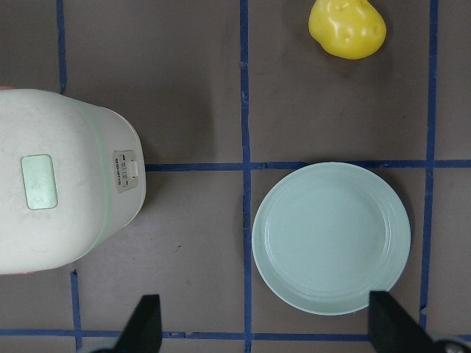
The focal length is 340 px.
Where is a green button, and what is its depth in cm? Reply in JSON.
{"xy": [38, 170], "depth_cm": 28.1}
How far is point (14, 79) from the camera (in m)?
0.463
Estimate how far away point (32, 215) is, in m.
0.285
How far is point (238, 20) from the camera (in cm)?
44.0
